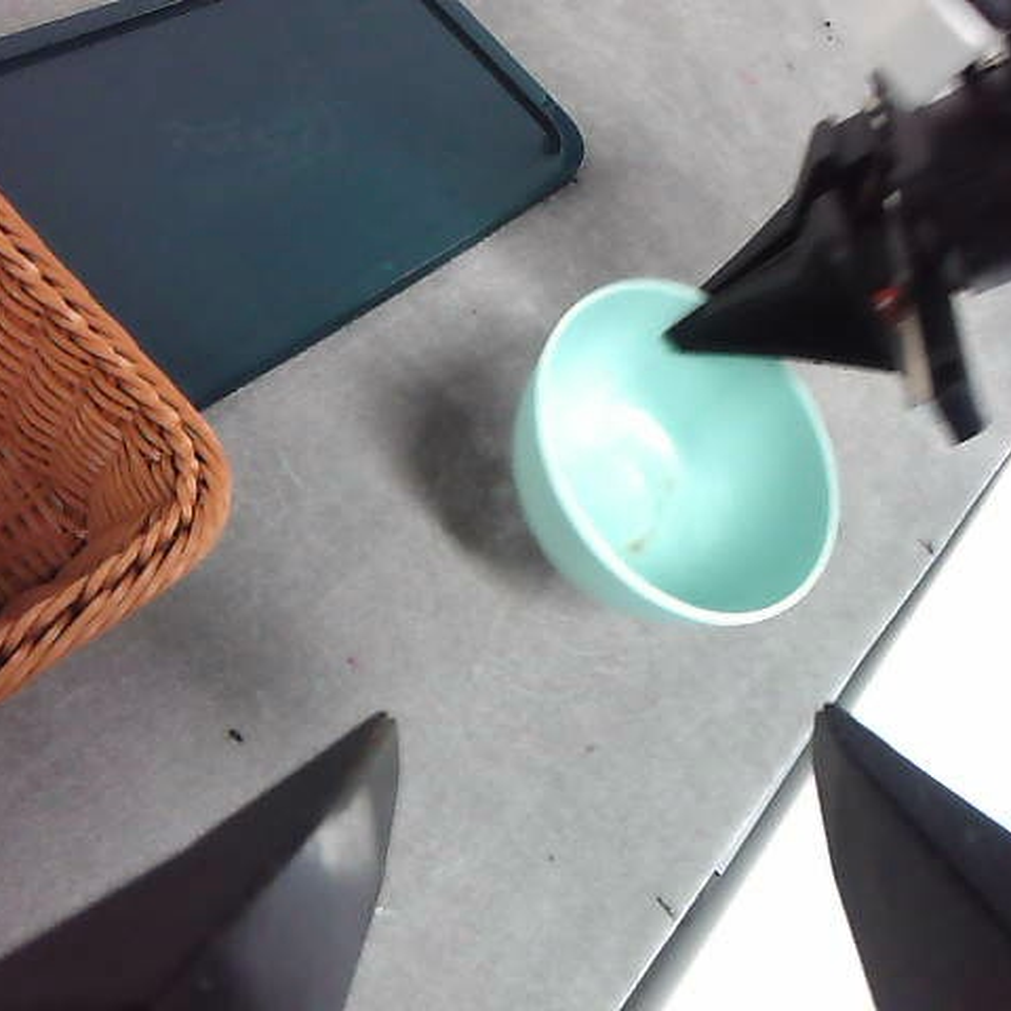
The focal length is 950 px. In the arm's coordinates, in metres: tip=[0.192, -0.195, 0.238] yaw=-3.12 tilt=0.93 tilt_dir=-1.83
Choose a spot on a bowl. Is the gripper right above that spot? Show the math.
Bowl: pixel (679, 466)
Spot straight below the gripper: (376, 926)
Error right in the picture ≈ 0.096 m
Error up in the picture ≈ 0.169 m
Picture right, in the arm's axes = (cos(yaw), sin(yaw)) = (cos(-3.12), sin(-3.12)) = (-1.000, -0.022)
Picture up, in the arm's axes = (-sin(yaw), cos(yaw)) = (0.022, -1.000)
Move = error right * picture right + error up * picture up = 0.096 * (-1.000, -0.022) + 0.169 * (0.022, -1.000) = (-0.092, -0.171) m
Target = tip + move = (0.192, -0.195) + (-0.092, -0.171) = (0.100, -0.366) m
Length of the move = sqrt((-0.092)^2 + (-0.171)^2) = 0.194 m
Lined up (within 0.02 m)? 0.194 >= 0.02, so no
